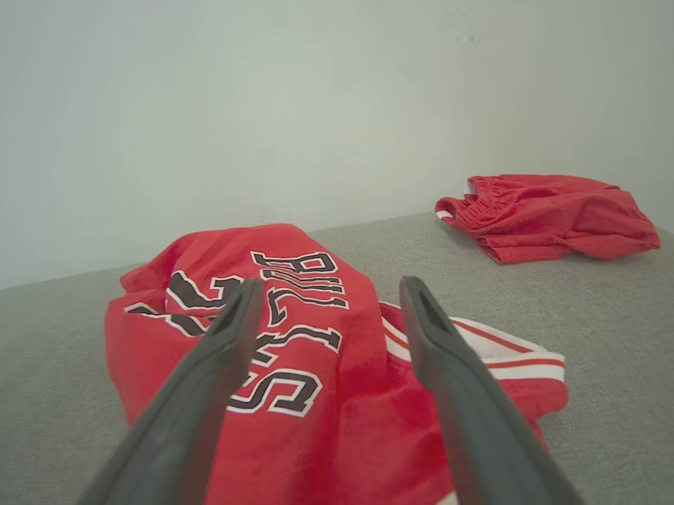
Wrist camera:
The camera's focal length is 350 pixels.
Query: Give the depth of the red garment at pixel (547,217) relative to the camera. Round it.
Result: 30 centimeters
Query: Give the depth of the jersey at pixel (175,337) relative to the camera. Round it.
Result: 19 centimeters
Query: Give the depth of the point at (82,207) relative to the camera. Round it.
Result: 62 centimeters
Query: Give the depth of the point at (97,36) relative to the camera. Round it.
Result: 52 centimeters
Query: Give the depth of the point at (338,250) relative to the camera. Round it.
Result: 39 centimeters
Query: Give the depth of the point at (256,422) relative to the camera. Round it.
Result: 16 centimeters
